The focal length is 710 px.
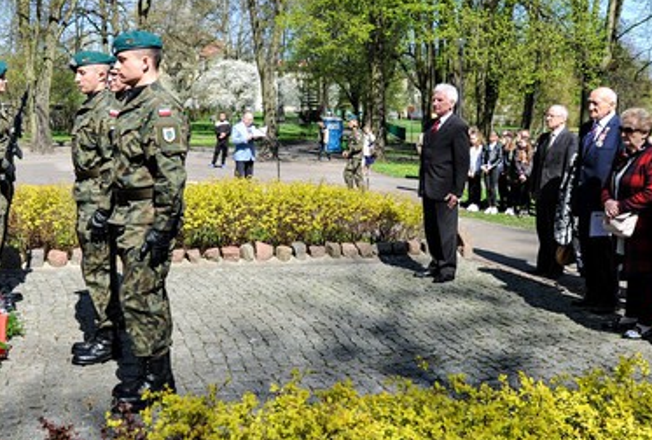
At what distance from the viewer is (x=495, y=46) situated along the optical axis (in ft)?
79.0

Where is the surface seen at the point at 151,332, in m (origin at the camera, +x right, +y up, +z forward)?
(-1.17, -0.75, 4.72)

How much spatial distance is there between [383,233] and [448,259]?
5.94 ft

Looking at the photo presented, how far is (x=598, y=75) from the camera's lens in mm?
25056

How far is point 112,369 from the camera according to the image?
556 cm

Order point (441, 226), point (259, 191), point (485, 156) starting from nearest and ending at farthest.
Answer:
point (441, 226) < point (259, 191) < point (485, 156)

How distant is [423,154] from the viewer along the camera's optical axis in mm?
8727

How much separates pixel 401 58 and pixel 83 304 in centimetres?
2974

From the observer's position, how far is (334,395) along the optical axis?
323cm

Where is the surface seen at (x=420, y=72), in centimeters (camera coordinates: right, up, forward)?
(461, 727, 3496)

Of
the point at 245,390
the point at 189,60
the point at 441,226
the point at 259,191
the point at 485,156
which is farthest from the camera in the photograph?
the point at 189,60

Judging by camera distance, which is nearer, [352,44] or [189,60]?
[352,44]

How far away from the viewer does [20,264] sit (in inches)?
351

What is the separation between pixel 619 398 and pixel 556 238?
5901mm

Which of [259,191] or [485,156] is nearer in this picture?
[259,191]

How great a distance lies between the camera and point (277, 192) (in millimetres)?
10472

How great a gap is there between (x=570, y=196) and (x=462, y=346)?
2868mm

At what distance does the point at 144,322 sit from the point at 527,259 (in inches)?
287

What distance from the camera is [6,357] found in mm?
5679

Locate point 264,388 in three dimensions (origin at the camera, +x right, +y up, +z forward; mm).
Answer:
(-453, -1235, 5207)

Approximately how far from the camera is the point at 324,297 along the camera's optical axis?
801cm

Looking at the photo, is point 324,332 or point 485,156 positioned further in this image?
point 485,156

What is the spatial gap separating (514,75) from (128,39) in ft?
68.8
